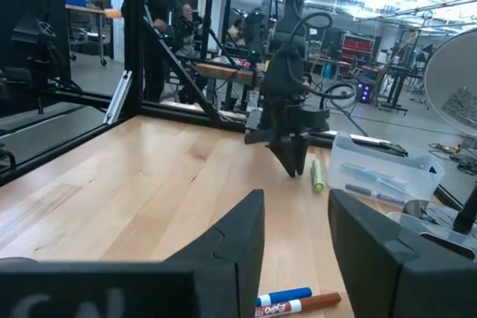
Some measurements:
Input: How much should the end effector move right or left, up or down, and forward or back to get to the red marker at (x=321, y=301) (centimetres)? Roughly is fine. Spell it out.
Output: five centimetres to the right, nineteen centimetres down, fourteen centimetres forward
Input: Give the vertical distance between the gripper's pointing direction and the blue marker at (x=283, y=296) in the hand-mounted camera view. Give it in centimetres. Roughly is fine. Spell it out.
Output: eighteen centimetres down
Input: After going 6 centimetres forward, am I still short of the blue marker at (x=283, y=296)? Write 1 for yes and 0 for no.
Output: 1
